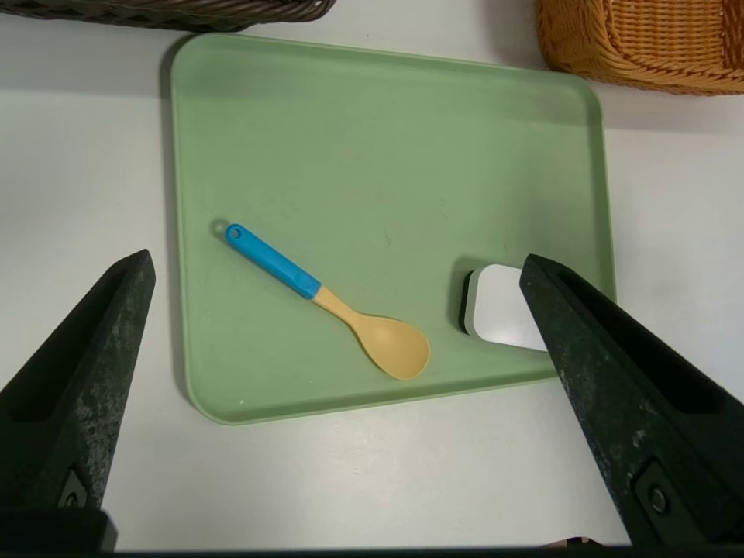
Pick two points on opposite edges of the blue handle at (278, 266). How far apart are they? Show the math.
Actual span ≈ 7.6 cm
Edges: (226, 228), (316, 293)
Apparent span = sqrt((316 - 226)^2 + (293 - 228)^2) = 111 px
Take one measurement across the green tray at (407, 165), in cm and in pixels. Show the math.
Actual span ≈ 27.3 cm
Edges: (386, 52), (402, 400)
Apparent span = sqrt((402 - 386)^2 + (400 - 52)^2) = 348 px
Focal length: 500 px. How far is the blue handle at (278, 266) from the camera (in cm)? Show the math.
Depth = focal length * actual span / apparent span = 500 * 7.6 / 111 = 34.2 cm
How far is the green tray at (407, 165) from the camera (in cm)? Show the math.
Depth = focal length * actual span / apparent span = 500 * 27.3 / 348 = 39.2 cm
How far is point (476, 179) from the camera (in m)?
0.418
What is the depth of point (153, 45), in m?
0.342
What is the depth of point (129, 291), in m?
0.104
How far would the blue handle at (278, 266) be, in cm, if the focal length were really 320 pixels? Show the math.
Depth = focal length * actual span / apparent span = 320 * 7.6 / 111 = 21.9 cm
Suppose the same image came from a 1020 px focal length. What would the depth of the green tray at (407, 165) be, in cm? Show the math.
Depth = focal length * actual span / apparent span = 1020 * 27.3 / 348 = 80.0 cm
